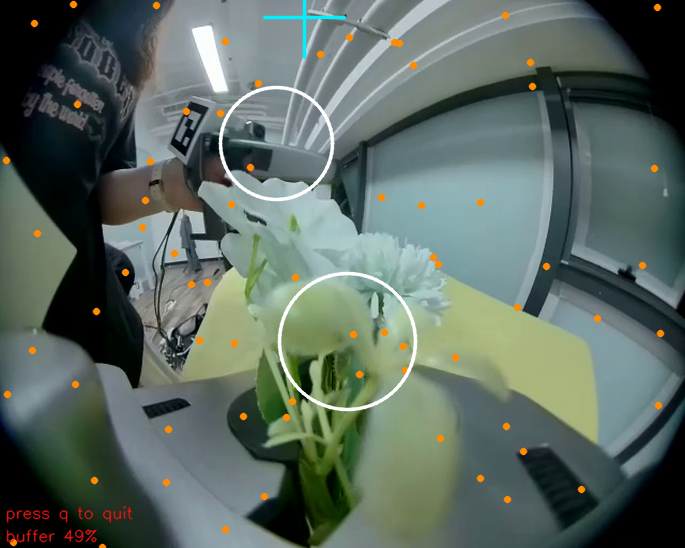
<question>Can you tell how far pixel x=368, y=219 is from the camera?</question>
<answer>Depth: 1.65 meters.</answer>
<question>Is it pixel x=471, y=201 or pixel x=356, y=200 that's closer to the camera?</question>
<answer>Pixel x=471, y=201 is in front.</answer>
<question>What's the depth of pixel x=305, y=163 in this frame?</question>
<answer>It's roughly 0.12 meters from the lens.</answer>
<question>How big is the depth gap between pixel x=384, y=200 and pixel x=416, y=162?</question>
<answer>Just about 0.40 meters.</answer>
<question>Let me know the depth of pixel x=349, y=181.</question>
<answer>1.92 meters from the camera.</answer>
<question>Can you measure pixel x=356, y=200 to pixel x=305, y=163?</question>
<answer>Around 1.69 meters, point to point.</answer>
